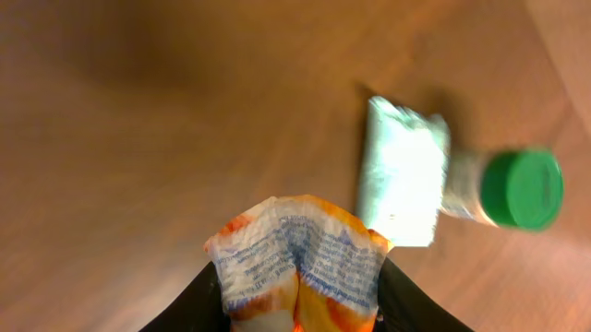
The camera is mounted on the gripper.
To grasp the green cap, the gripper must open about 6.8 centimeters.
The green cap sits 22.9 centimeters from the camera.
